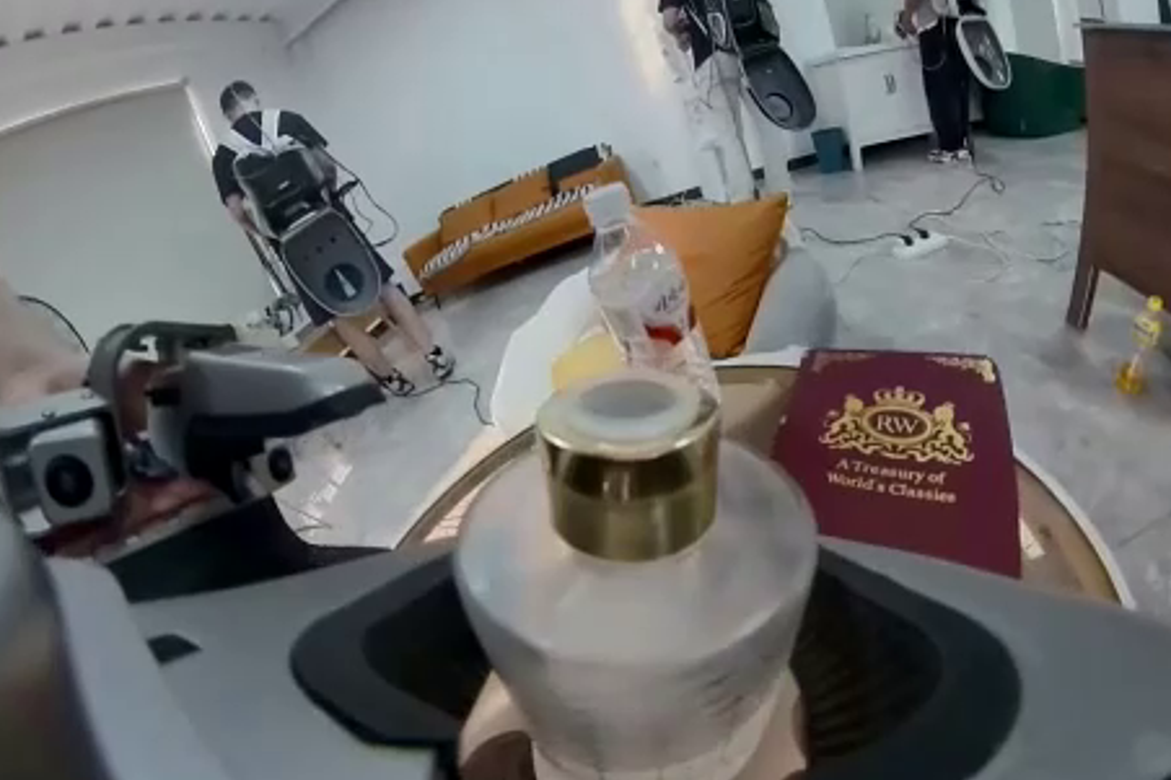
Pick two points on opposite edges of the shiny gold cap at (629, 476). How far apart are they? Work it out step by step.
True size ≈ 3.3 cm
Edge pixels: (629, 371), (629, 561)
Apparent size = 561 - 371 = 190 px
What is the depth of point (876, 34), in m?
2.190
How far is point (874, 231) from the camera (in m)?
1.580
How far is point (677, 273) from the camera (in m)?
0.282
